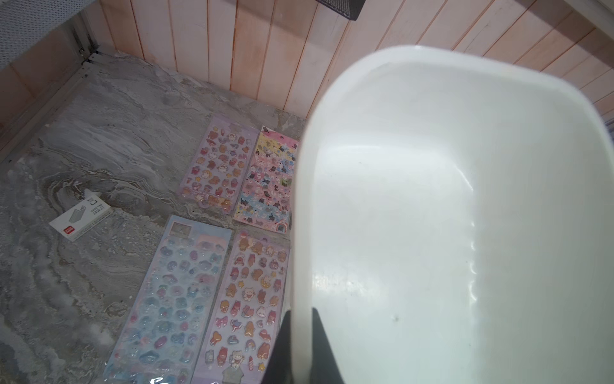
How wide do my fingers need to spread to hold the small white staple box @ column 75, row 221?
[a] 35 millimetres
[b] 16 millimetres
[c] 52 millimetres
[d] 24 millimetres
a
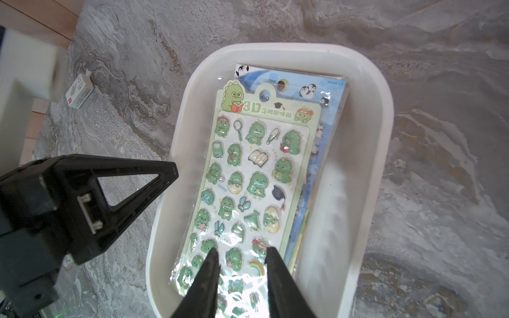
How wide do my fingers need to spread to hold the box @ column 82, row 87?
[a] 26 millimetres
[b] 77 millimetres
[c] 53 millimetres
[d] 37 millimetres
d
